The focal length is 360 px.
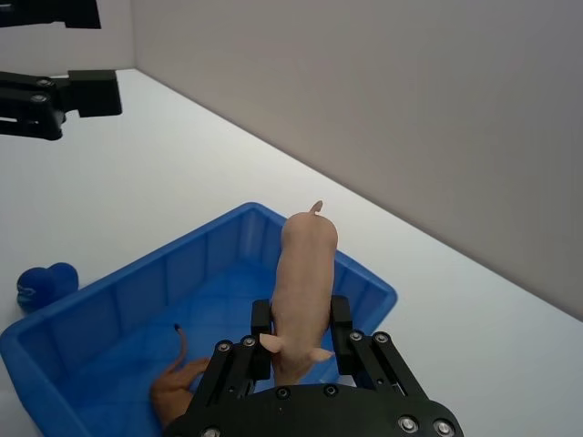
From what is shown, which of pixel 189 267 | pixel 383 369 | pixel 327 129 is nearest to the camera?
pixel 383 369

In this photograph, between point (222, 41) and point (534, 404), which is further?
point (222, 41)

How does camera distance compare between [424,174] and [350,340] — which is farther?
[424,174]

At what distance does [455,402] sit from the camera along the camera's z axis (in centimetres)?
32.4

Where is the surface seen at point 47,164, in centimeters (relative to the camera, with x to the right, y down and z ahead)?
(-33.4, -7.6, 49.1)

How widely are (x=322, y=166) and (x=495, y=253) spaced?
29.5 centimetres

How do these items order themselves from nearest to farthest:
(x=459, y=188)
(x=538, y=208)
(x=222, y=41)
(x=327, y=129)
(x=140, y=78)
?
(x=538, y=208)
(x=459, y=188)
(x=327, y=129)
(x=222, y=41)
(x=140, y=78)

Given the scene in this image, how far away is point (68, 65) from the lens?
2.389 feet

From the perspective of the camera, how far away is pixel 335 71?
537 mm

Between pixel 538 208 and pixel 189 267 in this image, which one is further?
pixel 538 208

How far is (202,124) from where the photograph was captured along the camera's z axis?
0.672 metres

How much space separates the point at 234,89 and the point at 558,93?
51.0 centimetres

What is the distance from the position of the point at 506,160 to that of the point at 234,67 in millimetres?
478

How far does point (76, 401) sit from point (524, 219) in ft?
1.658

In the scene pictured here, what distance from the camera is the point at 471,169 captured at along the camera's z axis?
466 millimetres

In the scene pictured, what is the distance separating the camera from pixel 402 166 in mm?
527

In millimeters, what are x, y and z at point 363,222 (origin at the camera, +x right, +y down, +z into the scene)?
(107, 5, 524)

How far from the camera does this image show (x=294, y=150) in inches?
25.50

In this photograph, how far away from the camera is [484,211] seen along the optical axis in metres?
0.476

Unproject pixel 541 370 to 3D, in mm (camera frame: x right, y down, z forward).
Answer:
(263, 159, 371)

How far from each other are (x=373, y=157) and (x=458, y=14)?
0.210 meters

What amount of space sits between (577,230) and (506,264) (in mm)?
94

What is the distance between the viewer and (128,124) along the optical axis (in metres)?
0.625
